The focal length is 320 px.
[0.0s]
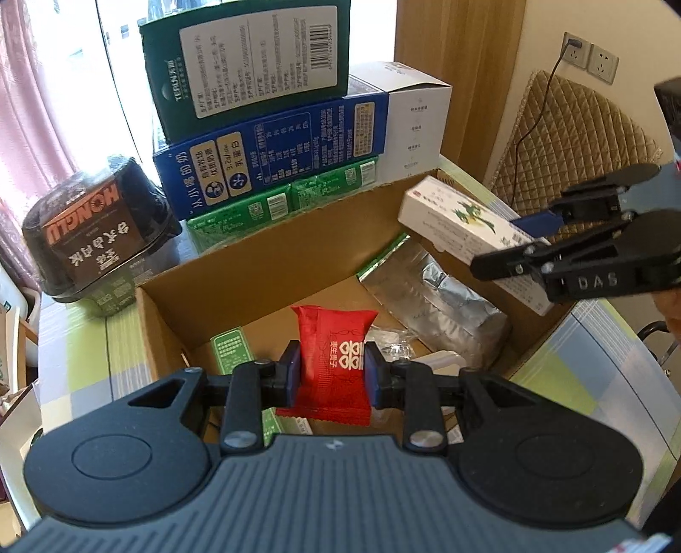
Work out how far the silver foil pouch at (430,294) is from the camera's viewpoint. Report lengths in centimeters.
It's about 32.2 cm away.
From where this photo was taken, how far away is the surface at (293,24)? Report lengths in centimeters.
About 22.7 cm from the camera.
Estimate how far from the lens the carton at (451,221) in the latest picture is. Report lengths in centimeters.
Its depth is about 19.5 cm.
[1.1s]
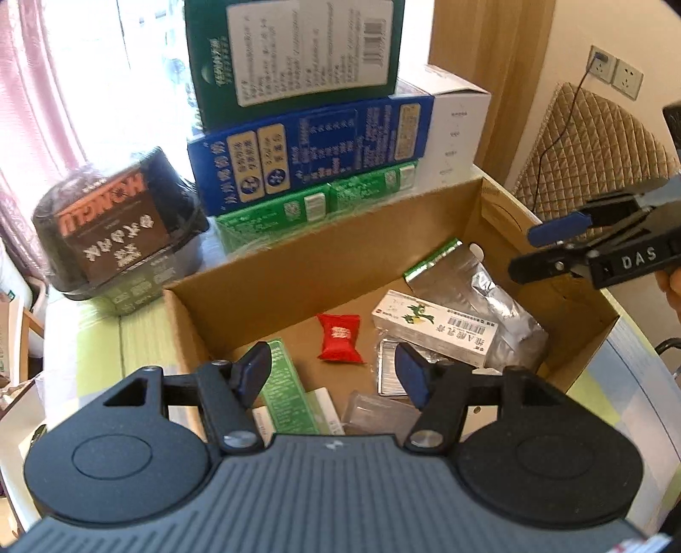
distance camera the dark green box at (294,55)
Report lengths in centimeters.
It's roughly 22.4 cm from the lens.
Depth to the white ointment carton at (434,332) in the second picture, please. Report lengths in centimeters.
Close to 28.7 cm.
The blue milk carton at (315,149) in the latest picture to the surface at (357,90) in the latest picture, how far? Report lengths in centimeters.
Best guess: 7.5 cm.
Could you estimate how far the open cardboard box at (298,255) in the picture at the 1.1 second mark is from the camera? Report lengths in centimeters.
Estimated at 26.2 cm.
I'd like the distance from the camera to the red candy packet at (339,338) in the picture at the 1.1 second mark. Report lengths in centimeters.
30.5 cm from the camera.
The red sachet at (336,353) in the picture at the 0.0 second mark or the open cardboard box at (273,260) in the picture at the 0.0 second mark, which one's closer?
The red sachet is closest.
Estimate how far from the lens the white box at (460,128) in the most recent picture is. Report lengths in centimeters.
It's roughly 39.7 cm from the lens.
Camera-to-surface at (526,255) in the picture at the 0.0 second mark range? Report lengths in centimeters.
Somewhere near 15.3 cm.
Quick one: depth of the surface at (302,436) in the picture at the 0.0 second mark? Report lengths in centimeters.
6.1 cm from the camera.
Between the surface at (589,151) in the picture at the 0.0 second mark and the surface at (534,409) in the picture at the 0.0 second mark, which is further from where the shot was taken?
Looks like the surface at (589,151) in the picture at the 0.0 second mark.
